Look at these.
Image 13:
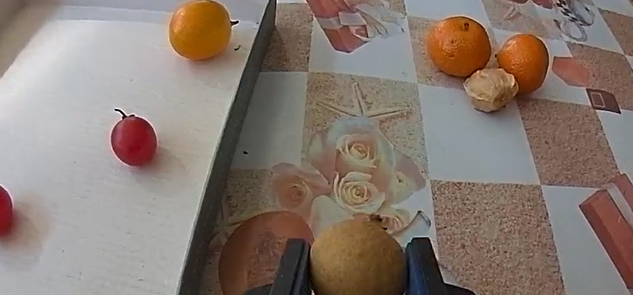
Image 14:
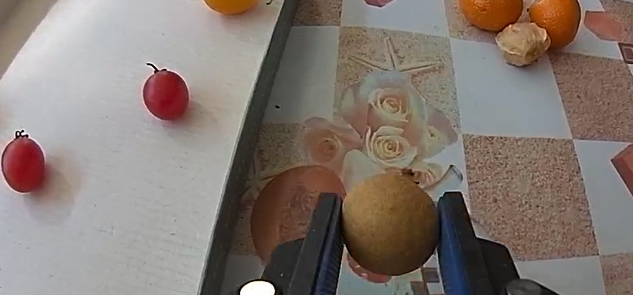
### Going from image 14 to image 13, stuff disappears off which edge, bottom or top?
Bottom

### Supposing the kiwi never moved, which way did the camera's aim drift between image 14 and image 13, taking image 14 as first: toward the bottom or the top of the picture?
The top

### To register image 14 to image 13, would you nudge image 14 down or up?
Down

